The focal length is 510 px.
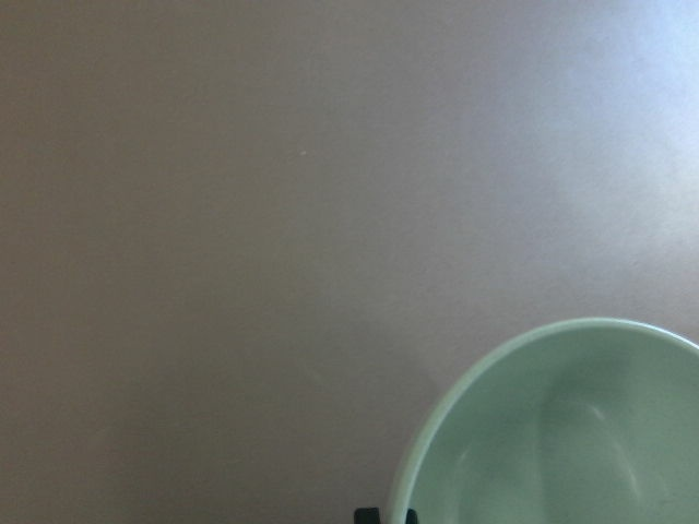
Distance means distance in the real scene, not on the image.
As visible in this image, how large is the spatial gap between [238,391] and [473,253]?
0.14m

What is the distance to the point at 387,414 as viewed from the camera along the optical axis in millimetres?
225

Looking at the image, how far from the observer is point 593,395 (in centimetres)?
20.9

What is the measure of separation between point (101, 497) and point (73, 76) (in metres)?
0.17

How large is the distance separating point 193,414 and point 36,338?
0.06 metres

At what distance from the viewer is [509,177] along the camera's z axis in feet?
0.94

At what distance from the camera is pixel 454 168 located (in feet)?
0.90

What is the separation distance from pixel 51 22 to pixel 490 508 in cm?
27.4

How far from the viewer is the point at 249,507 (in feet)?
0.64

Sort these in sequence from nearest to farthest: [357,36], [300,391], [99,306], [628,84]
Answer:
[99,306], [300,391], [357,36], [628,84]

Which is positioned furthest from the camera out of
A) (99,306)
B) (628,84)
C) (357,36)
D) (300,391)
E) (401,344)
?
(628,84)

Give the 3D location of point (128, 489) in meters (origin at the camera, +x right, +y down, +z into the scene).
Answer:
(-0.079, 0.081, 0.181)

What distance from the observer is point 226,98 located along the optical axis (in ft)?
0.77

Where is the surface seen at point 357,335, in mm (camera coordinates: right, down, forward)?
(4, 32, 229)

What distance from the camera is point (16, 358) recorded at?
0.18m

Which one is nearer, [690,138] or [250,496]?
[250,496]

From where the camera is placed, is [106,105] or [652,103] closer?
[106,105]

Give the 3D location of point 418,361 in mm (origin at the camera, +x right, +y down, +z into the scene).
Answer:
(32, 46, 237)

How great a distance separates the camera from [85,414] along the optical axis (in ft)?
0.60

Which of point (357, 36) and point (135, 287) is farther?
point (357, 36)

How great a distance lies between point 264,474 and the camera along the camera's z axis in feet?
0.65

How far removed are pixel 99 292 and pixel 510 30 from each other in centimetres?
28.1

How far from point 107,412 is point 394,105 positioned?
19.7cm
